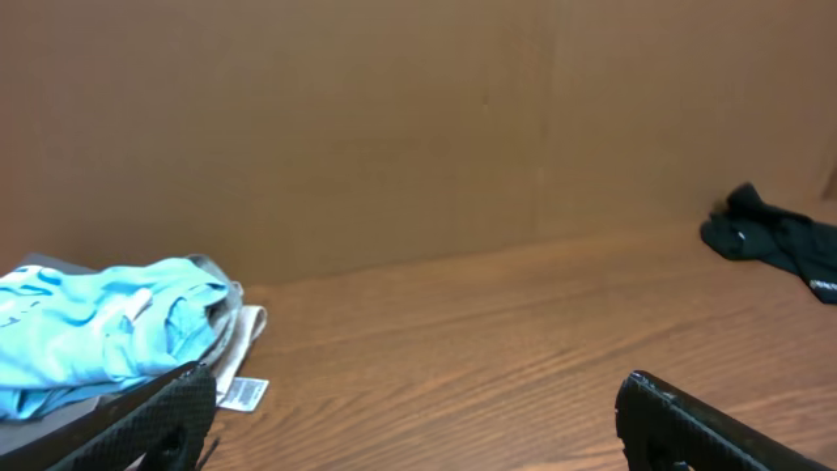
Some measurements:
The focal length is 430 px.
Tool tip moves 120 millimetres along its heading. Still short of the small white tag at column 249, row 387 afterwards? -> Yep
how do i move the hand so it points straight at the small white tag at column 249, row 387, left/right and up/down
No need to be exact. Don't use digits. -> One hundred seventy-four millimetres left, two hundred fifty-six millimetres down
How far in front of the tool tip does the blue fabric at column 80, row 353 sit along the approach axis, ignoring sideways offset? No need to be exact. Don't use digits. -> One hundred eighty millimetres
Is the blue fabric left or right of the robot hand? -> Left
